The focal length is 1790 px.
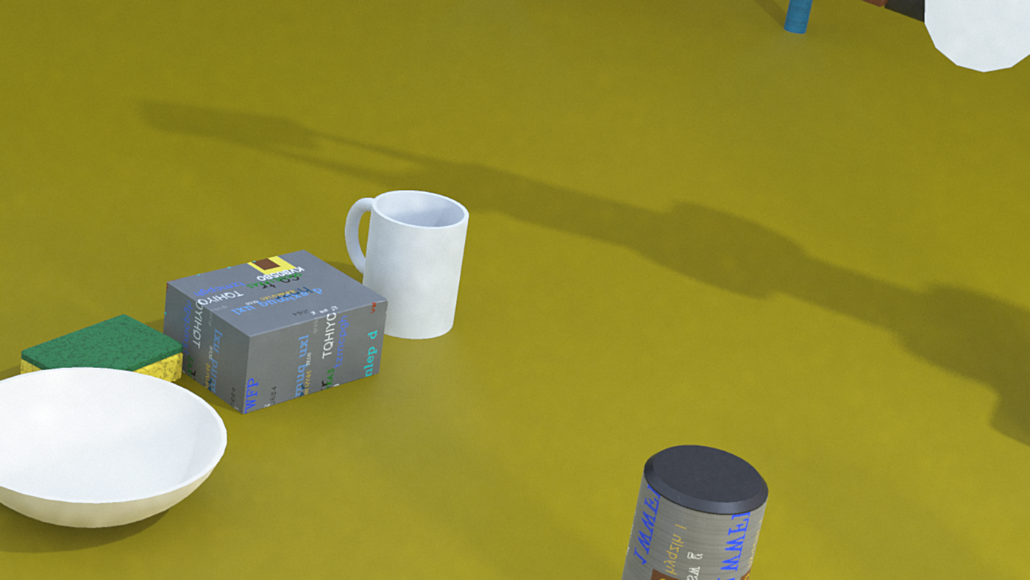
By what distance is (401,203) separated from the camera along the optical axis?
1.329m

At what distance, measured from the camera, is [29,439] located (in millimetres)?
1079

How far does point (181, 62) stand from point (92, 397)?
29.58 inches

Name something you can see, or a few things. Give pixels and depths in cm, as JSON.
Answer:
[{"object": "mug", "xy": [411, 258], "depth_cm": 127.8}]

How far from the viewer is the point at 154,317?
4.185 feet

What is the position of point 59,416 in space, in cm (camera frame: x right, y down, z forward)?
(-27.9, 7.8, 109.6)

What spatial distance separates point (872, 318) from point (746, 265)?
122mm

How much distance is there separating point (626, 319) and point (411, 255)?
0.202 metres

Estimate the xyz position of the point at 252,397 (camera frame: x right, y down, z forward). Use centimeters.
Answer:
(-17.1, 7.0, 116.7)

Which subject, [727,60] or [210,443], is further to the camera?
[727,60]

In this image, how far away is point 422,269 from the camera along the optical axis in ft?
4.206

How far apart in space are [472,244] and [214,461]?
19.32 inches

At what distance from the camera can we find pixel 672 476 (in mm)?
926

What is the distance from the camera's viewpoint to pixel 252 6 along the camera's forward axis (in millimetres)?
2008

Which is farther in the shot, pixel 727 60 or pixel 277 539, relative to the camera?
pixel 727 60

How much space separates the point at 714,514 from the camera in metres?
0.907

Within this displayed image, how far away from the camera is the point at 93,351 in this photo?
1.160 m

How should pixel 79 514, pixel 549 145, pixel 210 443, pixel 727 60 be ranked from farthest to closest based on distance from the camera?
pixel 727 60, pixel 549 145, pixel 210 443, pixel 79 514
